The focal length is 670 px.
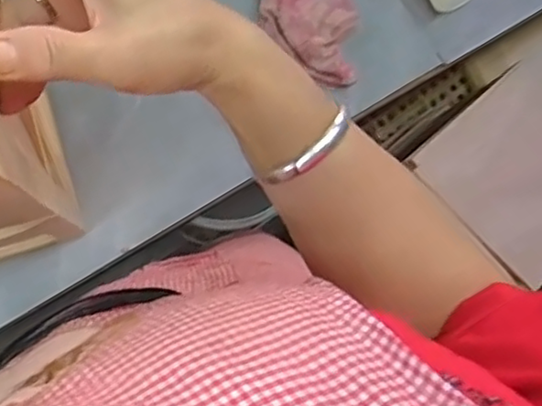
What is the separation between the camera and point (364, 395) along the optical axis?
0.726 feet

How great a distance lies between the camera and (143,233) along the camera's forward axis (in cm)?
68.9

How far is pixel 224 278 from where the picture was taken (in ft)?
1.53

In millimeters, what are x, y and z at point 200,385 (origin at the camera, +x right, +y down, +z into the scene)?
(-24, 61, 225)

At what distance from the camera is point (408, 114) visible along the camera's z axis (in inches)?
44.04

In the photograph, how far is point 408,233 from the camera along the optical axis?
1.199 ft

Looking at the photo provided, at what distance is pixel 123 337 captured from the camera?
26.4 centimetres

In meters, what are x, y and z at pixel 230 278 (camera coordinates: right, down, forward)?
(-0.030, 0.052, 0.464)

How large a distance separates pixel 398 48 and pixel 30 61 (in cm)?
52.1

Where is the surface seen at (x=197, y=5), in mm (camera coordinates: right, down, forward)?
(-35, -92, 301)

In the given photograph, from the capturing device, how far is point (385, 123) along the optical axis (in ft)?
3.71

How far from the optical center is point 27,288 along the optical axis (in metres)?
0.65

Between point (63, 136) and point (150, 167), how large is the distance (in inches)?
3.81

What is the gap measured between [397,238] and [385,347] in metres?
0.13

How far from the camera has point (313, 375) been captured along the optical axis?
227 mm
